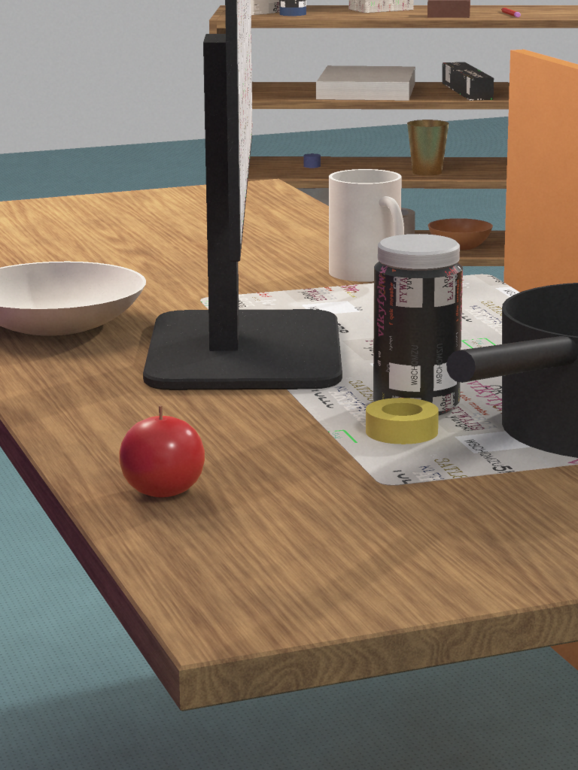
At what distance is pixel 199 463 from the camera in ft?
4.456

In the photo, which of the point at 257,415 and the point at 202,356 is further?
the point at 202,356

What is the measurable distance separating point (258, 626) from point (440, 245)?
0.455 metres

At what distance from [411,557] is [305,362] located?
0.413 meters

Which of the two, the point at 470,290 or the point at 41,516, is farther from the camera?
the point at 41,516

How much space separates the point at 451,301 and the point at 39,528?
1634 millimetres

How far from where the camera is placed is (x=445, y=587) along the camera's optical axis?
1216 millimetres

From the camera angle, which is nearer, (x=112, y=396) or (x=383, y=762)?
(x=112, y=396)

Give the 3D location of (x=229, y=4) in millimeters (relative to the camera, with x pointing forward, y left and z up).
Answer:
(1365, 42, 273)

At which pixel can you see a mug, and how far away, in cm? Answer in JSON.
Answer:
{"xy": [361, 219], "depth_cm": 192.6}

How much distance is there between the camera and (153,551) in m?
1.275

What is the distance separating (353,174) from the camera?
198.1cm

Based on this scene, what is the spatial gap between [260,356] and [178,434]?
32.4 cm

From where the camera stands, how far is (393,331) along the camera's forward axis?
1.513m

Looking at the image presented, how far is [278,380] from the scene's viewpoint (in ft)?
5.259

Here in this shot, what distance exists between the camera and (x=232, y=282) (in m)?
1.662

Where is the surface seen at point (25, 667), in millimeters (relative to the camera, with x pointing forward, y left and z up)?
(2560, 354, -379)

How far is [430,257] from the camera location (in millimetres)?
1491
